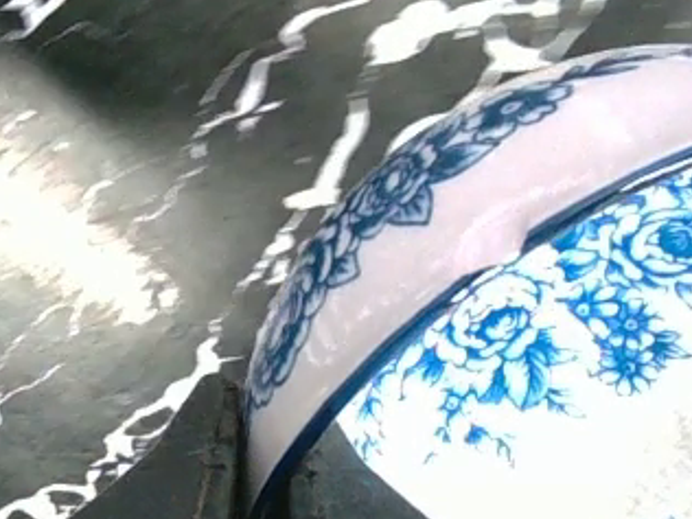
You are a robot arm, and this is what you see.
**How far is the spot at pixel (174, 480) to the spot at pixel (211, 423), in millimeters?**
19 mm

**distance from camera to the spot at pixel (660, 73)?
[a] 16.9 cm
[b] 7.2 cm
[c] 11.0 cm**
c

